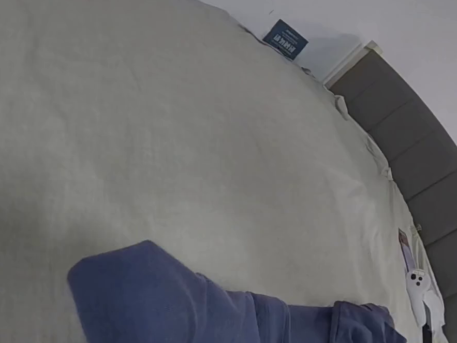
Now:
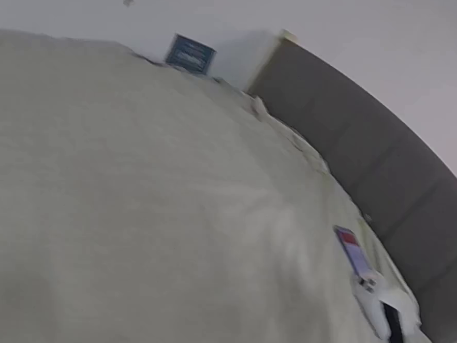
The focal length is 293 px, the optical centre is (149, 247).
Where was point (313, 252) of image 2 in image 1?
[385, 242]
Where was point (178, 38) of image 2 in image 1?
[279, 23]
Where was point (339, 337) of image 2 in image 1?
[398, 313]
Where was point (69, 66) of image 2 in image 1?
[202, 23]
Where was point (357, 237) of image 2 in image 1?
[409, 240]
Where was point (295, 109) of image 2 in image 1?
[371, 116]
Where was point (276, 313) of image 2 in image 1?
[369, 279]
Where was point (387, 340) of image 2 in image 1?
[422, 329]
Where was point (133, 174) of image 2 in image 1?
[283, 140]
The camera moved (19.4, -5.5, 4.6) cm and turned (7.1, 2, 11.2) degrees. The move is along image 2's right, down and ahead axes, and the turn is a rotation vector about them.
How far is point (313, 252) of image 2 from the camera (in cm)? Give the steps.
Same point in image 1: (385, 242)
Lens distortion: too large to triangulate
Estimated depth ≈ 48.1 cm
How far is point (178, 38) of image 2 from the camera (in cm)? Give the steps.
Same point in image 1: (279, 23)
Lens distortion: too large to triangulate
Estimated depth ≈ 91.3 cm
